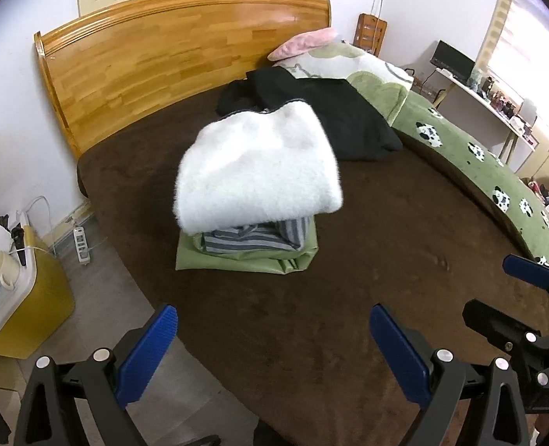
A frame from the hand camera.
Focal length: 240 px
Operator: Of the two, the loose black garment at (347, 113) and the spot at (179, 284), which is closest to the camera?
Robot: The nearer one is the spot at (179, 284).
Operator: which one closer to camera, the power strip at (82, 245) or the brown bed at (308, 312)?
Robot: The brown bed is closest.
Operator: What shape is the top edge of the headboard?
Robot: Gently curved
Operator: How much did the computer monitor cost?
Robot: Can't tell from the photo
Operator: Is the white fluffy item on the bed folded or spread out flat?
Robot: Folded
